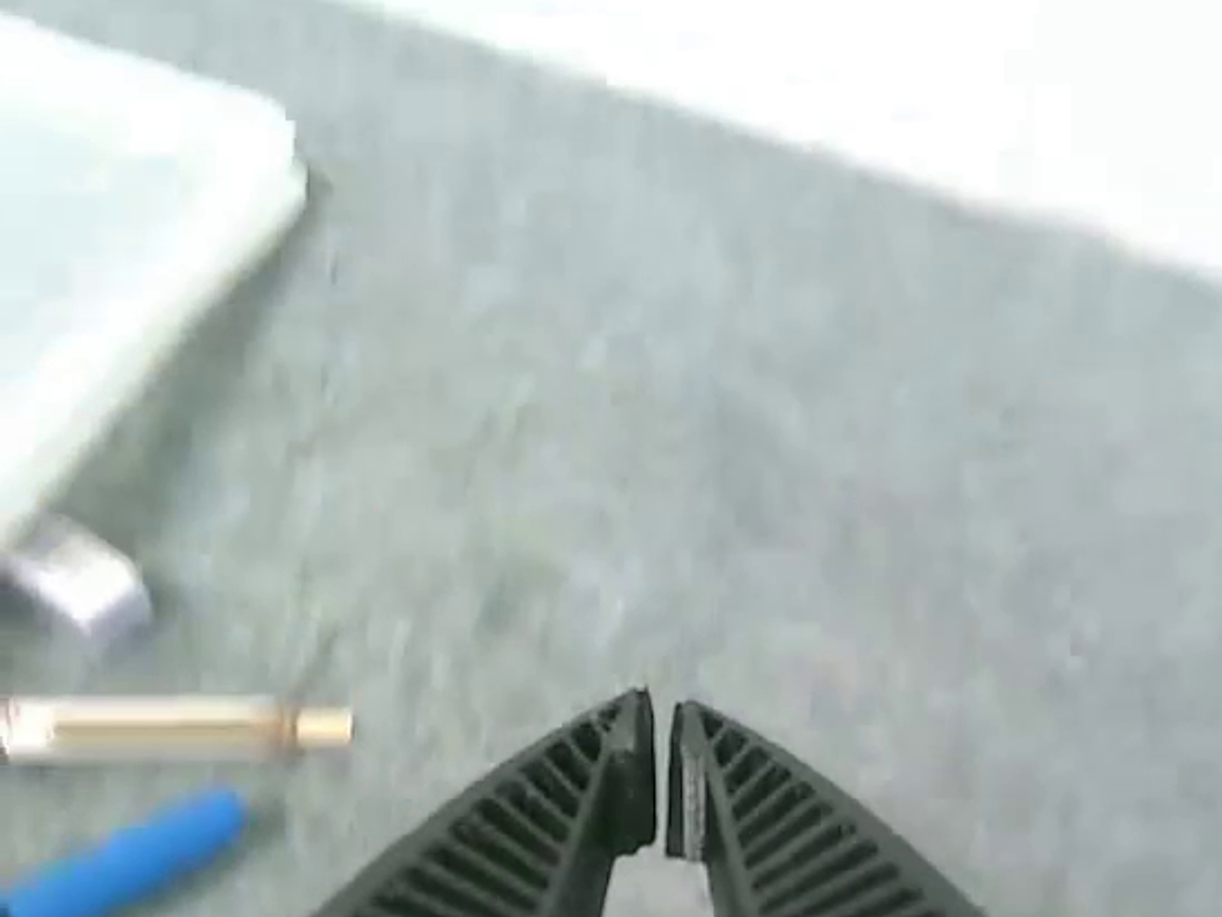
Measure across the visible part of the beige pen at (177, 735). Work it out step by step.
Actual size ~ 1.5 cm
Edges: (177, 695), (177, 761)
Size in pixels = 761 - 695 = 66 px
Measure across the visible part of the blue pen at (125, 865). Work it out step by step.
Actual size ~ 1.4 cm
Edges: (112, 838), (143, 900)
Size in pixels = sqrt((143 - 112)**2 + (900 - 838)**2) = 69 px
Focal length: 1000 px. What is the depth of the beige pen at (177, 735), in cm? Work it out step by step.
Depth = focal length * actual size / size in pixels = 1000 * 1.5 / 66 = 22.7 cm
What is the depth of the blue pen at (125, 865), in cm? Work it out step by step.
Depth = focal length * actual size / size in pixels = 1000 * 1.4 / 69 = 20.3 cm
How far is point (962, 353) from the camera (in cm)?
35.5
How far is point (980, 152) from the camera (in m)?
0.414
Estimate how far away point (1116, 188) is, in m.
0.412
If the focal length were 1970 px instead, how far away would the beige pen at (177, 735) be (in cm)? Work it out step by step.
Depth = focal length * actual size / size in pixels = 1970 * 1.5 / 66 = 44.8 cm
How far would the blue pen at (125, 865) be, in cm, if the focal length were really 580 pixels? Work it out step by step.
Depth = focal length * actual size / size in pixels = 580 * 1.4 / 69 = 11.8 cm
